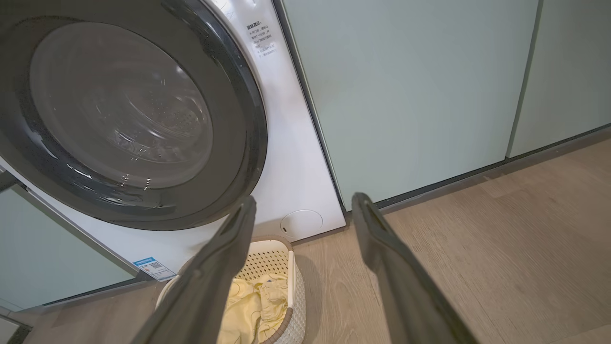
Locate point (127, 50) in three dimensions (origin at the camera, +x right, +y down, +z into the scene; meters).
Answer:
(-0.260, -0.177, 0.332)

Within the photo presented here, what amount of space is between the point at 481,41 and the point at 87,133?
719 millimetres

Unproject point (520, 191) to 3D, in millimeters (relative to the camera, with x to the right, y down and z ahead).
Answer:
(553, 53, 585)

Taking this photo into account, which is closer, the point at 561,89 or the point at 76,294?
the point at 561,89

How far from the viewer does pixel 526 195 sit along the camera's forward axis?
57.1 centimetres

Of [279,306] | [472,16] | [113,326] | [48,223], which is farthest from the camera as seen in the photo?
[113,326]

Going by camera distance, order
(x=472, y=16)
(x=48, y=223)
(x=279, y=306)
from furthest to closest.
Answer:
(x=48, y=223)
(x=279, y=306)
(x=472, y=16)

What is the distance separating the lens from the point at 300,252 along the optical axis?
25.70 inches

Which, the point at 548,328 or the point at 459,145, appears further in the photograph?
the point at 459,145

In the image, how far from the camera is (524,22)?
38.0cm

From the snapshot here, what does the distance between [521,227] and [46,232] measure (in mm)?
1107

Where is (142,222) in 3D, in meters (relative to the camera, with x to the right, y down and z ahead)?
(-0.343, 0.108, 0.488)

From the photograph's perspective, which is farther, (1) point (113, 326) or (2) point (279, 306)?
(1) point (113, 326)

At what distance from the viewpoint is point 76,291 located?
2.229 ft

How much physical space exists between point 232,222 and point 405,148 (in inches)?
19.23

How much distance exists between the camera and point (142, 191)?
475mm

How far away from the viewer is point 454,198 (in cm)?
63.4

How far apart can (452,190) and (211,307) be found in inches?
28.88

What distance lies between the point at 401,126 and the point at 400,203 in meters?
0.280

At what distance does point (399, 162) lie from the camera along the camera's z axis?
52.6 centimetres

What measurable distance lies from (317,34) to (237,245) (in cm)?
36.0

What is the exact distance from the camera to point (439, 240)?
22.03 inches

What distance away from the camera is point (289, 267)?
427 millimetres
